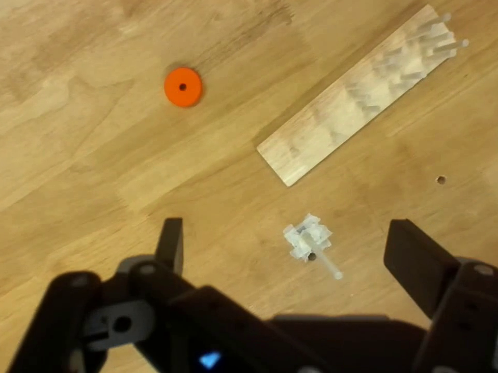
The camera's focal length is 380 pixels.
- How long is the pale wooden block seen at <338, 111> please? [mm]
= 213
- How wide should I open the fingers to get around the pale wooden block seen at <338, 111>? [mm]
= 54
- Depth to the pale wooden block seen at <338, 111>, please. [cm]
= 37.9
